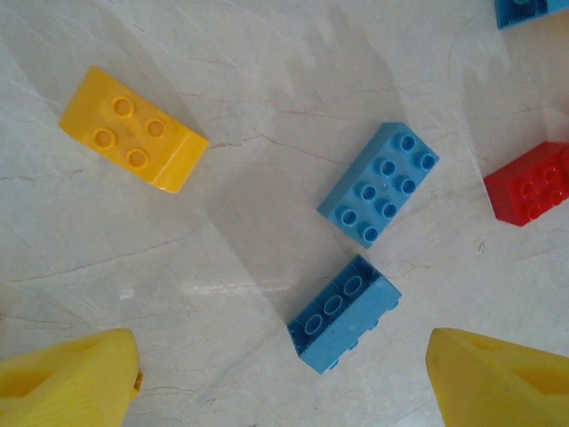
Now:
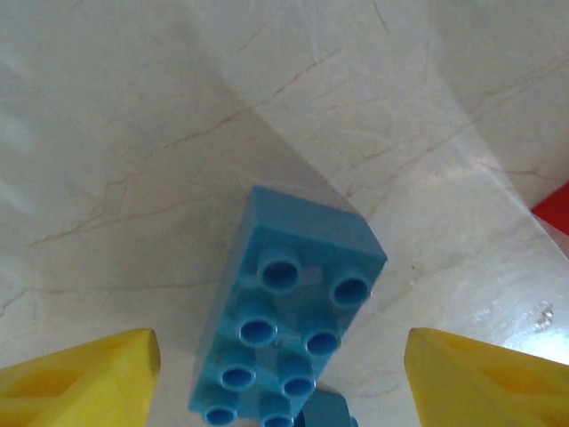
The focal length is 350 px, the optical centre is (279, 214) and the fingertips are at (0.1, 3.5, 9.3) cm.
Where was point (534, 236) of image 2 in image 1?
[482, 193]
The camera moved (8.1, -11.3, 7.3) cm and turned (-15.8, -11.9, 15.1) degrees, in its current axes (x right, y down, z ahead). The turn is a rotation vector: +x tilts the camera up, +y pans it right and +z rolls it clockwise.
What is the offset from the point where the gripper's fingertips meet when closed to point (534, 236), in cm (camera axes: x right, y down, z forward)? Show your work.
In image 1: (482, 193)
Lens distortion: small
With the camera's turn undone = (482, 193) rotated by (15.8, 11.9, -15.1) degrees = (588, 1)
Parallax in y = 1 − 236 = -235 px
Pixels from centre = 1 − 214 = -213 px
Depth = (focal length × move down − pixels from centre × move ahead) ÷ parallax = (350 × (-11.3) − (-213) × 7.3) ÷ (-235) = (-3955 − (-1554.9)) ÷ (-235) = -2400.1 ÷ (-235) = 10.2 cm
Right of the camera = (x − centre x) × depth ÷ focal length = (534 − 279) × 10.2 ÷ 350 = 7.4 cm
Down from the camera = (y − centre y) × depth ÷ focal length = (236 − 214) × 10.2 ÷ 350 = 0.6 cm
Offset = (right, down, depth) − fingertips = (7.4, 0.6, 10.2) − (0.1, 3.5, 9.3) = (7.3, -2.9, 0.9) cm
Would the fingertips close on that exact spot? no
